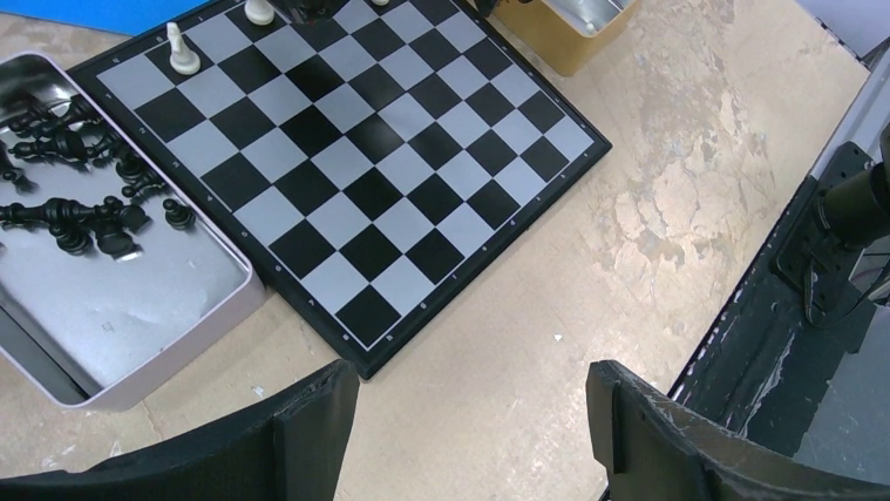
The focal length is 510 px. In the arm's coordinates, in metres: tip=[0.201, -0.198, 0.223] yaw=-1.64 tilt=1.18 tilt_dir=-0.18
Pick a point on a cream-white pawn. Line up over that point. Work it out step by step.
Cream-white pawn: pixel (184, 59)
Where the gripper would land: (411, 424)
Error right in the picture ≈ -0.172 m
Error up in the picture ≈ 0.233 m
Picture right, in the arm's axes = (cos(yaw), sin(yaw)) = (cos(-1.64), sin(-1.64)) = (-0.069, -0.998)
Picture up, in the arm's axes = (-sin(yaw), cos(yaw)) = (0.998, -0.069)
Move = error right × picture right + error up × picture up = -0.172 × (-0.069, -0.998) + 0.233 × (0.998, -0.069) = (0.244, 0.156) m
Goal = tip + move = (0.201, -0.198) + (0.244, 0.156) = (0.445, -0.042) m
Distance to move = √(0.244² + 0.156²) = 0.290 m
Lined up before the move (within 0.02 m)? 0.290 ≥ 0.02, so no
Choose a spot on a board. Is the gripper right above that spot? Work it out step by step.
Board: pixel (367, 137)
Where the gripper would land: (411, 424)
Error right in the picture ≈ -0.047 m
Error up in the picture ≈ 0.201 m
Picture right, in the arm's axes = (cos(yaw), sin(yaw)) = (cos(-1.64), sin(-1.64)) = (-0.069, -0.998)
Picture up, in the arm's axes = (-sin(yaw), cos(yaw)) = (0.998, -0.069)
Move = error right × picture right + error up × picture up = -0.047 × (-0.069, -0.998) + 0.201 × (0.998, -0.069) = (0.204, 0.033) m
Goal = tip + move = (0.201, -0.198) + (0.204, 0.033) = (0.405, -0.165) m
Distance to move = √(0.204² + 0.033²) = 0.207 m
Lined up (within 0.02 m)? 0.207 ≥ 0.02, so no
